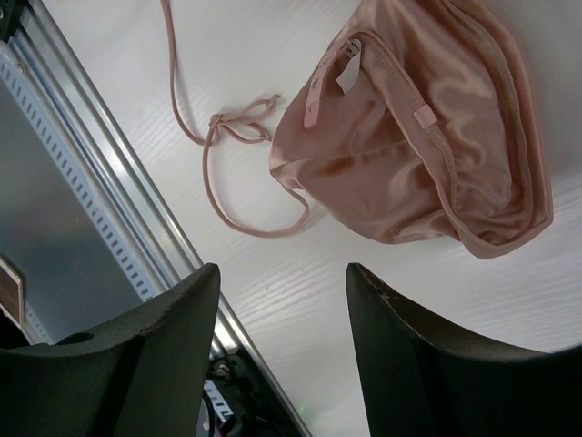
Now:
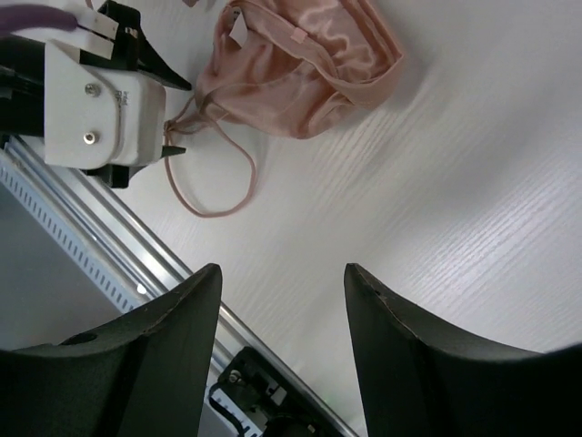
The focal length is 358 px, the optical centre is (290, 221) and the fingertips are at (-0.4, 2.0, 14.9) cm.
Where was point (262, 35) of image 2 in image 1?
[376, 89]
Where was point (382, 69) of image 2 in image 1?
[513, 211]
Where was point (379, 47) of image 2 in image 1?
[520, 180]
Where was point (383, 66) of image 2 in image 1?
[515, 208]
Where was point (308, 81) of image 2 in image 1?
[418, 184]
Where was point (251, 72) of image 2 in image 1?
[349, 139]
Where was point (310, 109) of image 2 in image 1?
[406, 219]
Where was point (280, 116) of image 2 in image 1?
[368, 213]
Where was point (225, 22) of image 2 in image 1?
[337, 60]
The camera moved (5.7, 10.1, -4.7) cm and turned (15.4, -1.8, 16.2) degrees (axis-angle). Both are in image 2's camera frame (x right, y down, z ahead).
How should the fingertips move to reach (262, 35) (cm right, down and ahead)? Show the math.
Same point in image 1: (376, 89)
Lens distortion: small
With the camera's turn undone = (376, 89) rotated by (-15.4, 1.8, -16.2) degrees = (357, 170)
Disparity in y = 170 - 35 = 135 px
Pixels from centre = 170 - 221 = -51 px
Depth = (focal length * move down - pixels from centre * move ahead) / disparity = (358 * 10.1 - (-51) * (-4.7)) / 135 = (3615.8 - 239.7) / 135 = 3376.1 / 135 = 25.0 cm
Right of the camera = (x - centre x) * depth / focal length = (262 - 290) * 25.0 / 358 = -2.0 cm
Down from the camera = (y - centre y) * depth / focal length = (35 - 221) * 25.0 / 358 = -13.0 cm
Offset = (right, down, depth) - fingertips = (-2.0, -13.0, 25.0) - (-0.4, 2.0, 14.9) = (-1.6, -15.0, 10.1) cm
Is that point where the fingertips would close? no
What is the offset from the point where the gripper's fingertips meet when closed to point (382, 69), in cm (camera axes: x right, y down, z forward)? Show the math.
Same point in image 1: (513, 211)
Lens distortion: small
With the camera's turn undone = (513, 211) rotated by (-15.4, 1.8, -16.2) degrees = (532, 242)
Disparity in y = 242 - 69 = 173 px
Pixels from centre = 242 - 221 = 21 px
Depth = (focal length * move down - pixels from centre * move ahead) / disparity = (358 * 10.1 - 21 * (-4.7)) / 173 = (3615.8 - (-98.7)) / 173 = 3714.5 / 173 = 21.5 cm
Right of the camera = (x - centre x) * depth / focal length = (382 - 290) * 21.5 / 358 = 5.5 cm
Down from the camera = (y - centre y) * depth / focal length = (69 - 221) * 21.5 / 358 = -9.1 cm
Offset = (right, down, depth) - fingertips = (5.5, -9.1, 21.5) - (-0.4, 2.0, 14.9) = (5.9, -11.1, 6.6) cm
Is that point where the fingertips would close? no
